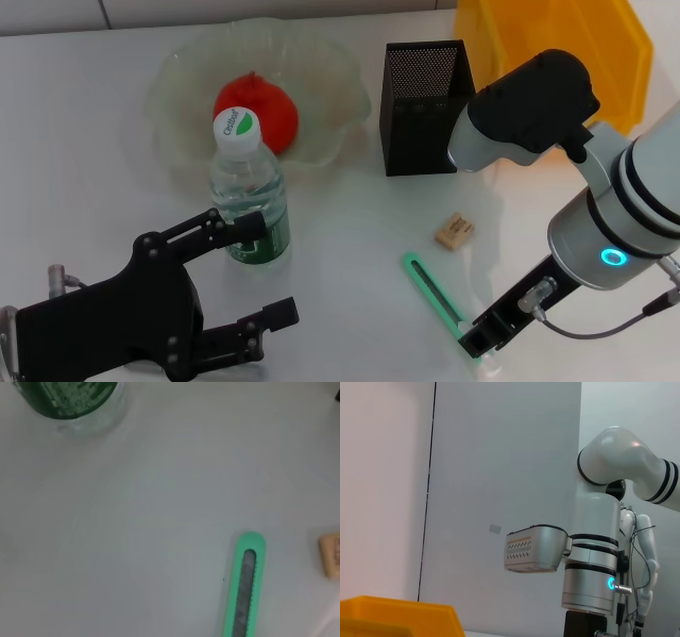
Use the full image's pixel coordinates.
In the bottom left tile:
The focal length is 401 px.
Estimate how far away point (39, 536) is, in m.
0.24
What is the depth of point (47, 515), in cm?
24.4
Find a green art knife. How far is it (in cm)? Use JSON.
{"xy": [241, 615], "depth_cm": 21.1}
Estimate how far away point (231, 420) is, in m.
0.24
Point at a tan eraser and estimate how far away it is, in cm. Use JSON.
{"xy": [334, 554], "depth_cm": 20.3}
